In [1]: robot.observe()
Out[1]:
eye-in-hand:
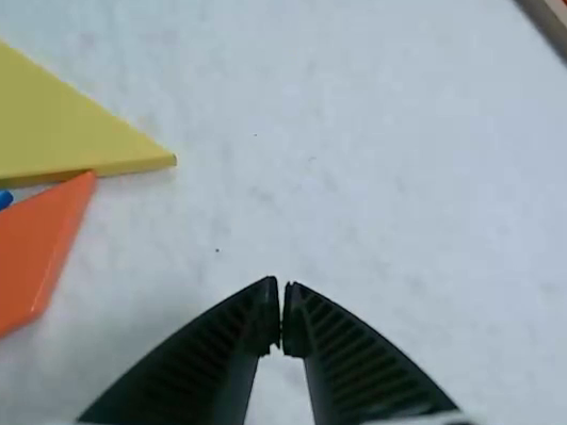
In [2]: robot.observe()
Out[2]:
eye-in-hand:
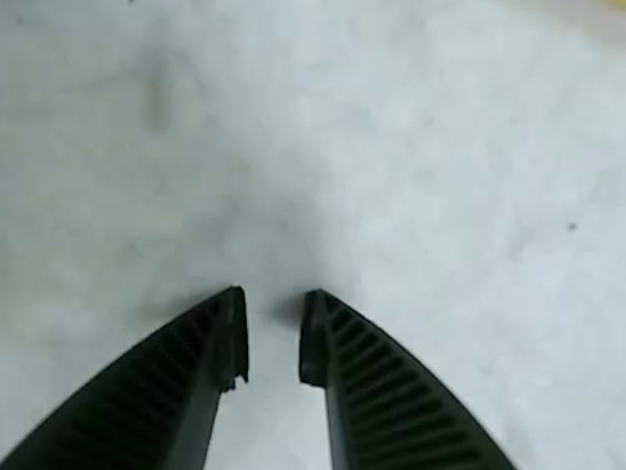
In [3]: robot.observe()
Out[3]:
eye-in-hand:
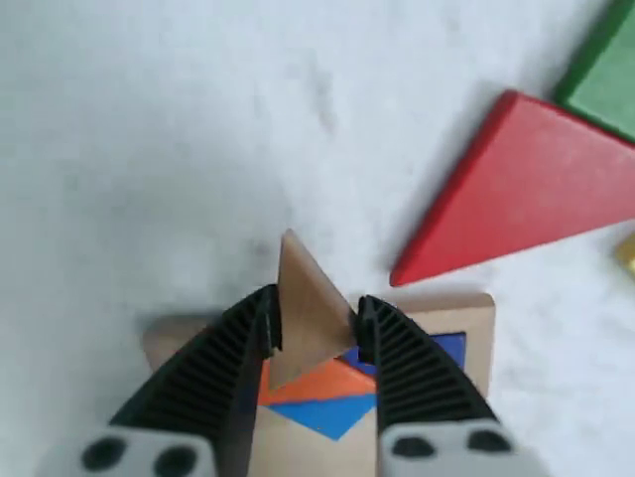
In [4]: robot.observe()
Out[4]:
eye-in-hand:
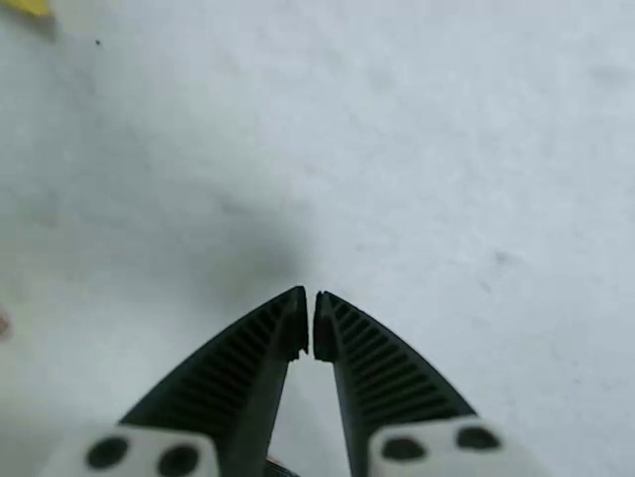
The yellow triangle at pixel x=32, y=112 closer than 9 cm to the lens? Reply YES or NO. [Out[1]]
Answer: NO.
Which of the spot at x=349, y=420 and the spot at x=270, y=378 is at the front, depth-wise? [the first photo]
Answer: spot at x=349, y=420
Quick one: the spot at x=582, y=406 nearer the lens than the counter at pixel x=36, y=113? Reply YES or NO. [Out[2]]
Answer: NO.
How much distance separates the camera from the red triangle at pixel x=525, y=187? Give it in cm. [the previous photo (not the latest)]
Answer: 12.5
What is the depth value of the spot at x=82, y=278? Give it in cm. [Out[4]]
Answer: 14.6
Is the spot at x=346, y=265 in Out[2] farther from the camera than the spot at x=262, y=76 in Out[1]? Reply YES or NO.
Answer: NO.
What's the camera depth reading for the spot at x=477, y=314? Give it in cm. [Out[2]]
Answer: 12.5
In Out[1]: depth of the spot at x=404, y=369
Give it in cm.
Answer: 9.1
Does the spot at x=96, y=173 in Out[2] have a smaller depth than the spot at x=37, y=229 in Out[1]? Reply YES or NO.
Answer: YES.
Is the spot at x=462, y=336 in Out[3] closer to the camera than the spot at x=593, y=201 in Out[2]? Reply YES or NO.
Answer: NO.
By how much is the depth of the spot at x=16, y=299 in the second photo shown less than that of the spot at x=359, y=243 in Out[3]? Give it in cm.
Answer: 2.6
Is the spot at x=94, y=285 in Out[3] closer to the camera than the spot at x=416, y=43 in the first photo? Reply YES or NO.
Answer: YES.
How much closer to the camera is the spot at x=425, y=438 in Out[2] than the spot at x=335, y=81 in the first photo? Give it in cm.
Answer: 10.8
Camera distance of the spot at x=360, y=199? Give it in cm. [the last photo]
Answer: 12.8
